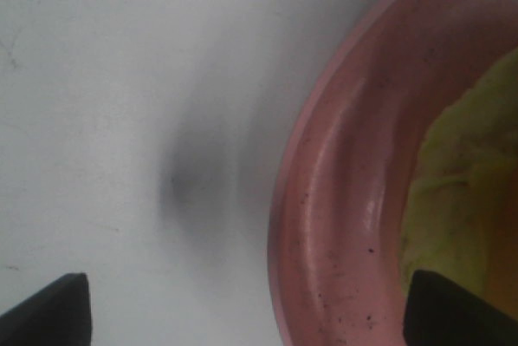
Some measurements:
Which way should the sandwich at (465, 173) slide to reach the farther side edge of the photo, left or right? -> left
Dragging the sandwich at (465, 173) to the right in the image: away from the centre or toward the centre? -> away from the centre
